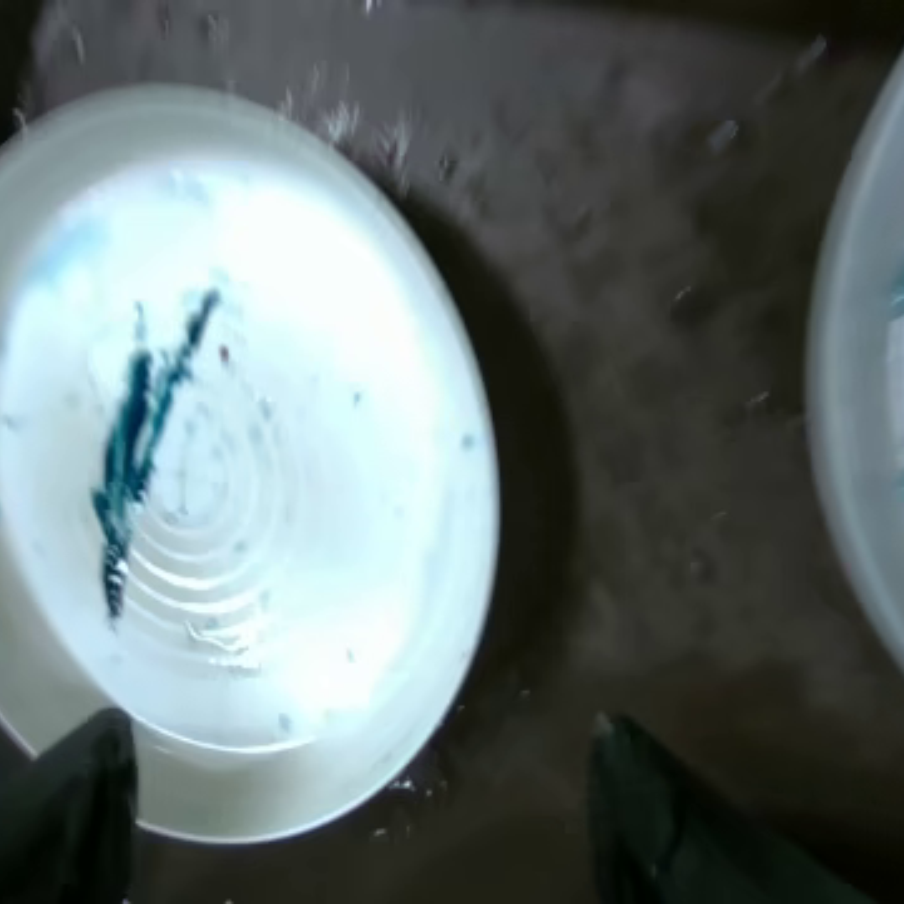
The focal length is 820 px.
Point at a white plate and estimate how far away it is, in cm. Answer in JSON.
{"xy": [164, 239], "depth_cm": 20.9}
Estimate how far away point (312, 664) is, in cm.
21.2
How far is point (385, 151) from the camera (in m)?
0.19
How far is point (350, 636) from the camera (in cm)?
20.6
